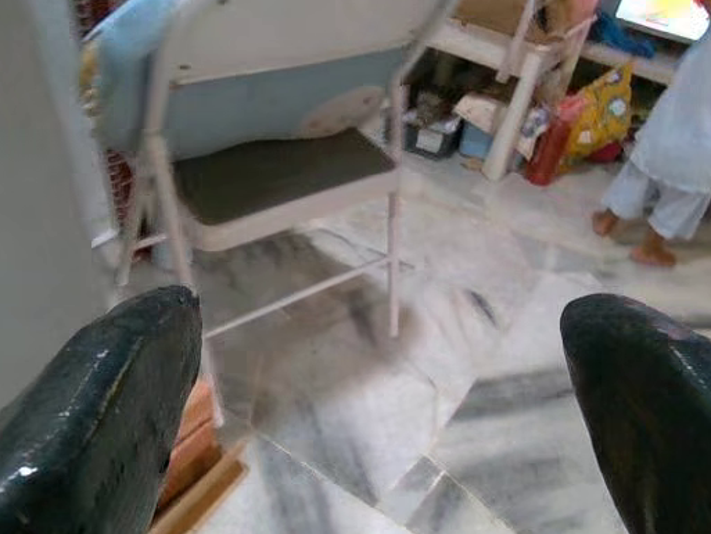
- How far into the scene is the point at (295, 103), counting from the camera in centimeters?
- 82 cm
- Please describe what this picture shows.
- The picture shows an indoor room with a folding chair on a marble-patterned floor, a barefoot person standing at the right, and assorted items stored beneath a table in the background, viewed between two dark gripper fingers.
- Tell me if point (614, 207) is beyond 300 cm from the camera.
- No
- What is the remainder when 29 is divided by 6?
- 5
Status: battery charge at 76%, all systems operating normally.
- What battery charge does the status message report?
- 76%
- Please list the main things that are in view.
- Folding chair, person's legs and feet, tiled floor, table, yellow patterned bag, gripper fingers
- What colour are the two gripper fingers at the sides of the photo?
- Black
